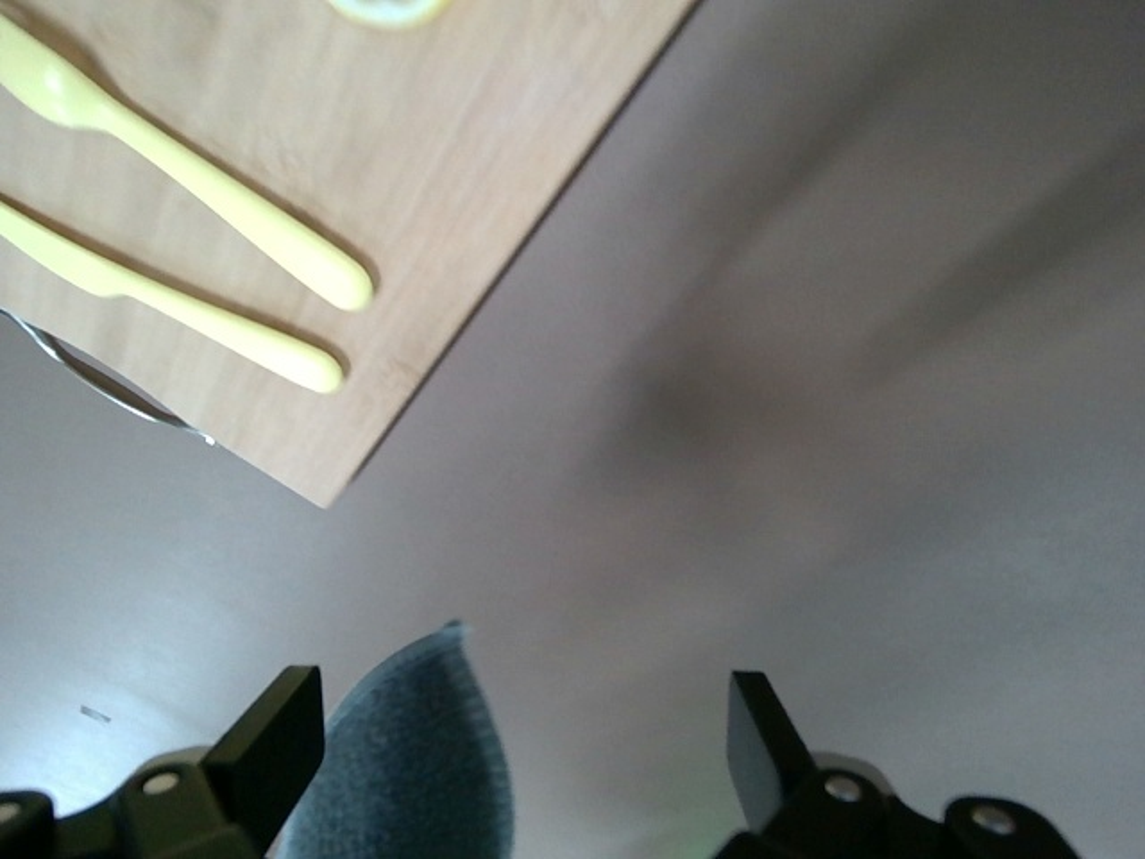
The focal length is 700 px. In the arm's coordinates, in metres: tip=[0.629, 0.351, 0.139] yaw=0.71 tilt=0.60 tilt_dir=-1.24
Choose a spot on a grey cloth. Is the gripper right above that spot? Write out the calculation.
Grey cloth: pixel (403, 752)
Where the gripper would land: (633, 366)
Gap right in the picture ≈ -0.031 m
Gap up in the picture ≈ -0.021 m
Picture right, in the arm's axes = (cos(yaw), sin(yaw)) = (cos(0.71), sin(0.71)) = (0.758, 0.652)
Picture up, in the arm's axes = (-sin(yaw), cos(yaw)) = (-0.652, 0.758)
Move = gap right * picture right + gap up * picture up = -0.031 * (0.758, 0.652) + (-0.021) * (-0.652, 0.758) = (-0.010, -0.036) m
Target = tip + move = (0.629, 0.351) + (-0.010, -0.036) = (0.619, 0.315) m
Distance to move = sqrt((-0.010)^2 + (-0.036)^2) = 0.037 m
Lined up (within 0.02 m)? 0.037 >= 0.02, so no
